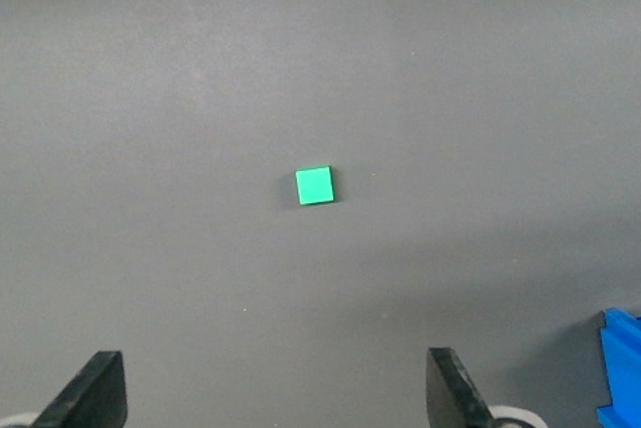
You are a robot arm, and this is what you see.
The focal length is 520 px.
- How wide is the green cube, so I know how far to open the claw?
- A grasp on the green cube requires a jaw opening of about 3.6 cm.
